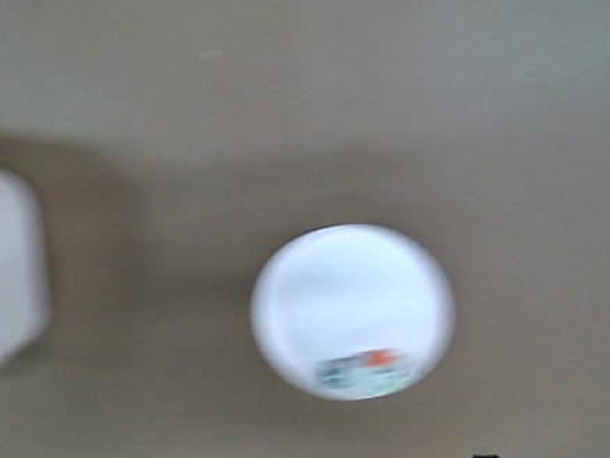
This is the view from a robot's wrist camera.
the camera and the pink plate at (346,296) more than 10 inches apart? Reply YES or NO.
YES.
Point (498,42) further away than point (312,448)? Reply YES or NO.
NO.
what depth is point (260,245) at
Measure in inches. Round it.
It's about 22 inches away.
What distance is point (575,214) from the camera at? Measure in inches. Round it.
Depth: 19 inches.
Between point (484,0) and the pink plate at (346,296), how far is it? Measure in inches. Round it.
Estimated: 11 inches.
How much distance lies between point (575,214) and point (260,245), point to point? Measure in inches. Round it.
Around 12 inches, point to point.
